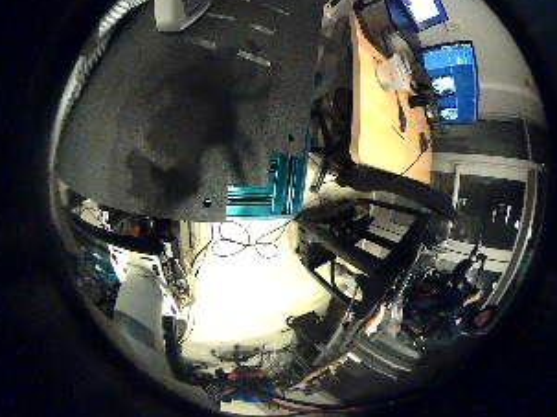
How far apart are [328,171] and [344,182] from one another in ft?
1.439

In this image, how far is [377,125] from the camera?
0.830ft

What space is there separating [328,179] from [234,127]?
3.899ft

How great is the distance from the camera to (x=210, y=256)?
101.1 centimetres

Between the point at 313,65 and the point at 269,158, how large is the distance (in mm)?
179

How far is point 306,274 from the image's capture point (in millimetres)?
1505

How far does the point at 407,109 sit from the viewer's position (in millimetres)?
323

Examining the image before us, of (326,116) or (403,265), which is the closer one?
(403,265)

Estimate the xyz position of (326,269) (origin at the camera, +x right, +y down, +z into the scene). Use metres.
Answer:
(0.549, 0.764, 1.602)

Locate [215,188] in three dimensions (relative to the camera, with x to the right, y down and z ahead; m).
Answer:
(-0.071, -0.020, 0.151)

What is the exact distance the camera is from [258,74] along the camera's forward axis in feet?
0.398

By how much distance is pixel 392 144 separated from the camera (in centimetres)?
30.5

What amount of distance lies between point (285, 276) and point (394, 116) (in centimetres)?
151.5

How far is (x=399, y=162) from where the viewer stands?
35.4 cm

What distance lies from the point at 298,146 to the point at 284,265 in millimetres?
1311

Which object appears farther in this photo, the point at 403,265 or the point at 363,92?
the point at 403,265

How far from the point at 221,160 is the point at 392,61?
19.27 inches

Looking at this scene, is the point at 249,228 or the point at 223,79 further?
the point at 249,228

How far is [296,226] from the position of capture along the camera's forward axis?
122.9cm

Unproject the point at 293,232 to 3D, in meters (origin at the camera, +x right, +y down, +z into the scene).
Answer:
(0.126, 0.214, 1.237)

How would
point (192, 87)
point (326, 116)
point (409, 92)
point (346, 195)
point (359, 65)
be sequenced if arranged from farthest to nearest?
1. point (346, 195)
2. point (326, 116)
3. point (409, 92)
4. point (359, 65)
5. point (192, 87)

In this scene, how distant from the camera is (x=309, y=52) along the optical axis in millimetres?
126

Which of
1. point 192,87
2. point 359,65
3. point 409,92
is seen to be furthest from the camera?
point 409,92
